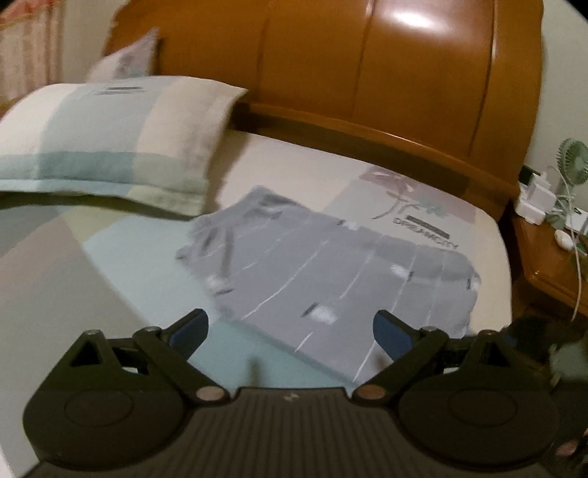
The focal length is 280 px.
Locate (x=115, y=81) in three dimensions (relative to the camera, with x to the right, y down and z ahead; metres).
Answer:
(-0.355, -0.338, 0.394)

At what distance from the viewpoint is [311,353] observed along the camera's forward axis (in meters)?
0.213

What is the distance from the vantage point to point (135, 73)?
70.7 centimetres

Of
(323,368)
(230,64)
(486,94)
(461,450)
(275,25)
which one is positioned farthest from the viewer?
(230,64)

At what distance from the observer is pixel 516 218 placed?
1.361ft

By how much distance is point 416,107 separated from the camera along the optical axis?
0.450 meters

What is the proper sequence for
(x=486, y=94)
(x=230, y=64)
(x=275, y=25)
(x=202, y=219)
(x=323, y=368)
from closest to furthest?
1. (x=323, y=368)
2. (x=202, y=219)
3. (x=486, y=94)
4. (x=275, y=25)
5. (x=230, y=64)

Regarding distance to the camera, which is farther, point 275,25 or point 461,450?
point 275,25

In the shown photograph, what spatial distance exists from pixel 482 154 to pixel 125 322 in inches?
24.66

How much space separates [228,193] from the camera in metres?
0.419

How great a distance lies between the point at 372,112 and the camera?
505mm

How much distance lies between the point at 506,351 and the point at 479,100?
52.1 centimetres

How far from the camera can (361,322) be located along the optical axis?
0.237m

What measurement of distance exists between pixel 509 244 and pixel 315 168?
42.2cm

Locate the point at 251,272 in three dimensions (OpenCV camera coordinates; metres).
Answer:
(-0.039, 0.025, 0.275)

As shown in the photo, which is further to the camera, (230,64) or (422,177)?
(230,64)

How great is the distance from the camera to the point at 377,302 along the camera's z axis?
0.255 metres

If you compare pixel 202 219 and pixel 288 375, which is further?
pixel 202 219

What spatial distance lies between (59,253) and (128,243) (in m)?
0.120

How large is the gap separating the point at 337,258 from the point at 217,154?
14.71 inches

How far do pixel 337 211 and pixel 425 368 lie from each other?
334 mm

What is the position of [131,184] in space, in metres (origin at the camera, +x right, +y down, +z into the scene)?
(-0.232, -0.091, 0.342)

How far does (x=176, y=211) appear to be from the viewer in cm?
34.9
